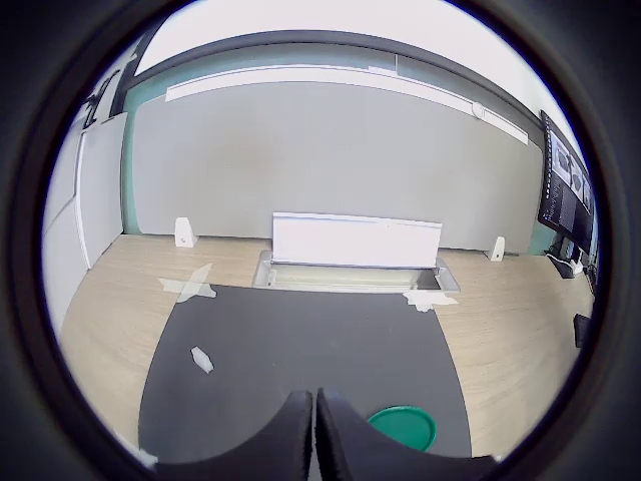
The white terminal at <202, 359> sits ten inches from the camera.
Comparing how far pixel <182, 281> and the green lid at <403, 428> are from the camera, the nearer is the green lid at <403, 428>.
Relative to the camera, pixel <353, 386> sits at a depth of eleven inches.
Between pixel <408, 326> and pixel <157, 400>, the more distant from the lens is pixel <408, 326>.
Looking through the camera, pixel <262, 234> is about twenty inches away.
Ranking pixel <350, 246> and pixel <303, 104> by depth, the farther comes out as pixel <350, 246>.
